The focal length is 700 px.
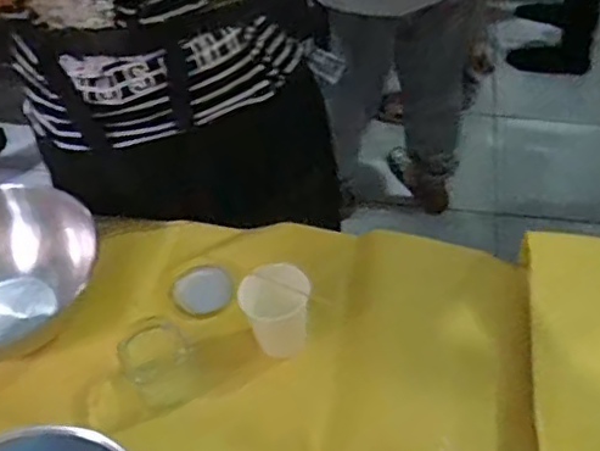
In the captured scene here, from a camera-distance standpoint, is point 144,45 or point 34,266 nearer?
point 144,45

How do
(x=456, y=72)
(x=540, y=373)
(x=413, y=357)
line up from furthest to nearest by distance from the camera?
(x=456, y=72), (x=413, y=357), (x=540, y=373)

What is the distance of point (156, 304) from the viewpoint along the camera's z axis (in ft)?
2.528

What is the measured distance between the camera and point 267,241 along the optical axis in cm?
84.0

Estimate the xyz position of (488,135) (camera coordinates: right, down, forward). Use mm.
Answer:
(481, -228, 1771)

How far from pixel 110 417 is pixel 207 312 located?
149mm

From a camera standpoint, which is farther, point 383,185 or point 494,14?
point 494,14

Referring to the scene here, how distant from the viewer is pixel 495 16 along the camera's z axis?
81.62 inches

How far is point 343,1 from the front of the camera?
1.230 m

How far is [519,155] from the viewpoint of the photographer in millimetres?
1824

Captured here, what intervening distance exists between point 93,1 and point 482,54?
4.633ft

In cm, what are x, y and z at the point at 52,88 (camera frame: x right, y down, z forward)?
(-26.5, -14.7, 75.3)

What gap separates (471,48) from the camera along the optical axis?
1.863m

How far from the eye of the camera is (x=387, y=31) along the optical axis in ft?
4.464

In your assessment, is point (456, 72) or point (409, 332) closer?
point (409, 332)

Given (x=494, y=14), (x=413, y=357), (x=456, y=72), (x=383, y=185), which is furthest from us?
(x=494, y=14)

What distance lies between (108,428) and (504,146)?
1366 mm

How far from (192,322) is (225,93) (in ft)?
0.841

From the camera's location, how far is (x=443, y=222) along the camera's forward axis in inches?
70.08

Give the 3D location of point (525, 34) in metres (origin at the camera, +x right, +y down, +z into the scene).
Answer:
(0.667, -0.564, 2.057)

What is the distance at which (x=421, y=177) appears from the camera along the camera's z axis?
5.760 feet

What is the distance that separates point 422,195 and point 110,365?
3.866ft

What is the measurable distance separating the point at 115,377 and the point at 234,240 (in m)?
0.209
